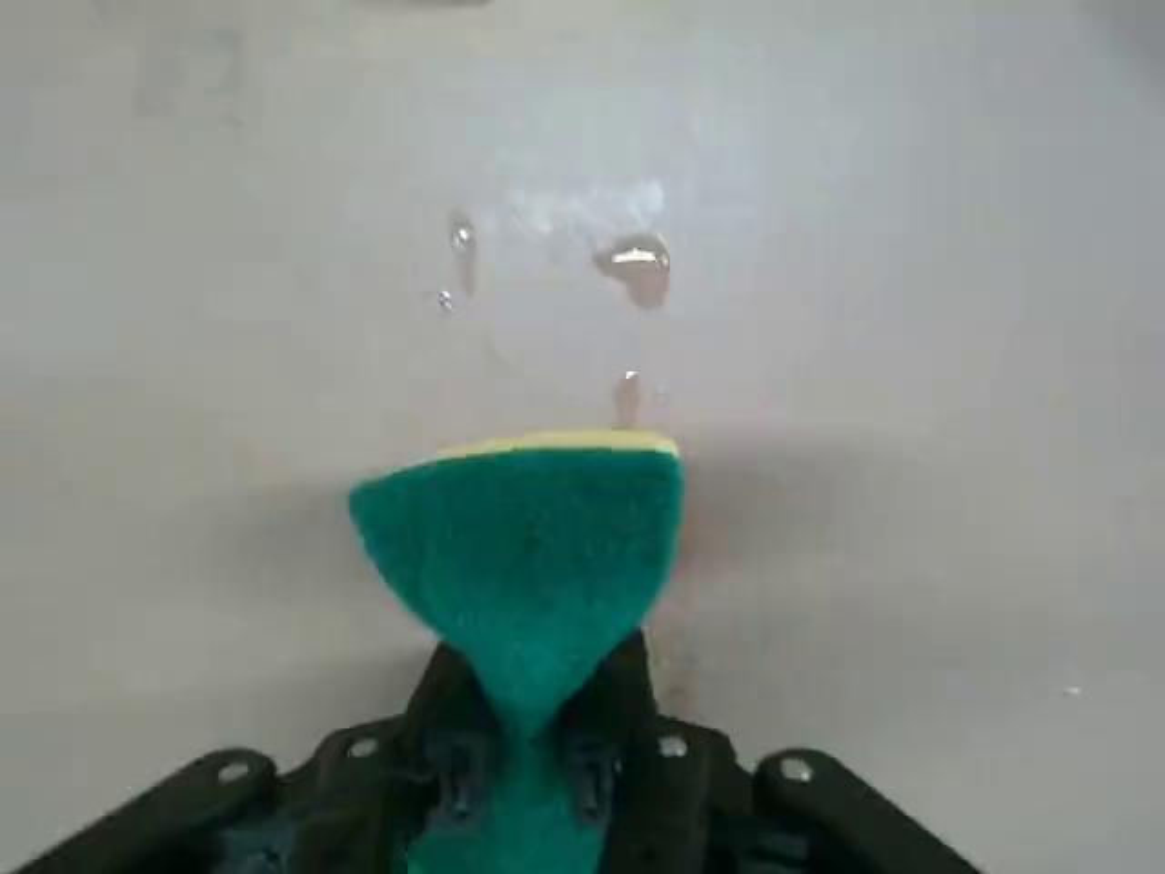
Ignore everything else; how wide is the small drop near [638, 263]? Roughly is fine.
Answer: 19 millimeters.
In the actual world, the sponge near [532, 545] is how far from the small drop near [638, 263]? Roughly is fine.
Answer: 91 millimeters.
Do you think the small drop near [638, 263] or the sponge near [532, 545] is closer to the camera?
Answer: The sponge.
